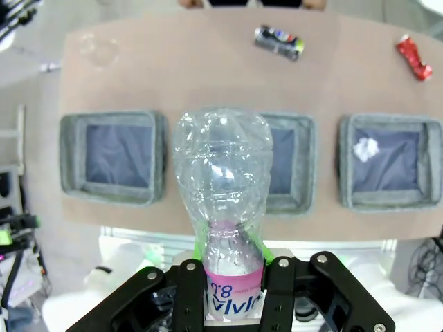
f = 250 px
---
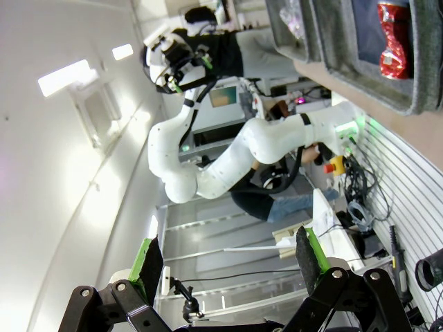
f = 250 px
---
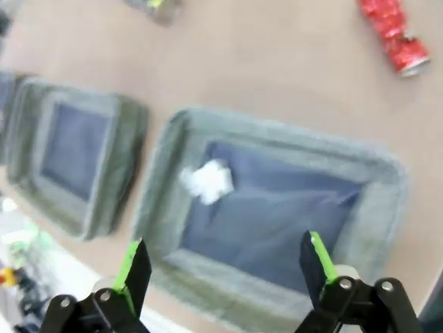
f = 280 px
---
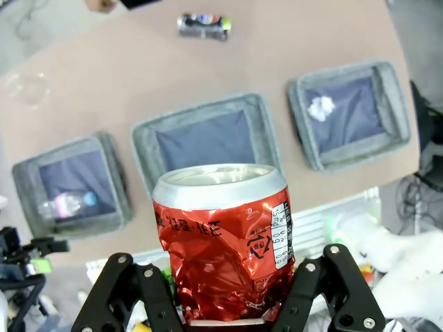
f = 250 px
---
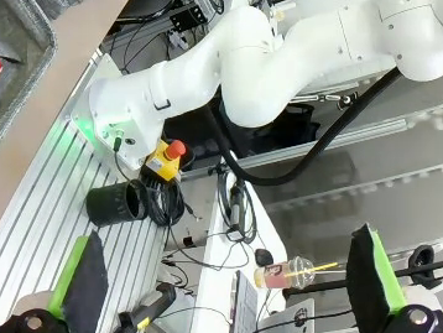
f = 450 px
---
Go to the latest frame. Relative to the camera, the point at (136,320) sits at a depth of 887 mm.
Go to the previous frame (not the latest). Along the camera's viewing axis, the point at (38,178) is 561 mm out.
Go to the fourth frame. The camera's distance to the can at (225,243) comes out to 84 mm.
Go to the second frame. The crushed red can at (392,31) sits 258 mm from the camera.
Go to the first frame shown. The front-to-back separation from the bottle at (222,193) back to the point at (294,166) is 464 mm.
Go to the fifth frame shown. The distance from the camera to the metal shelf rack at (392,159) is 3154 mm.
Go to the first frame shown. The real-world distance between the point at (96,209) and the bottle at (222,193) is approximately 675 mm.
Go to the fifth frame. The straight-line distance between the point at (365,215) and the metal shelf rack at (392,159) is 522 mm.
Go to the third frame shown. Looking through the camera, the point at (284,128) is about 271 mm away.
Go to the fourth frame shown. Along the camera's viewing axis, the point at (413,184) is 1569 mm out.
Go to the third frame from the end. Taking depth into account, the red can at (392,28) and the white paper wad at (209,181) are 300 mm apart.
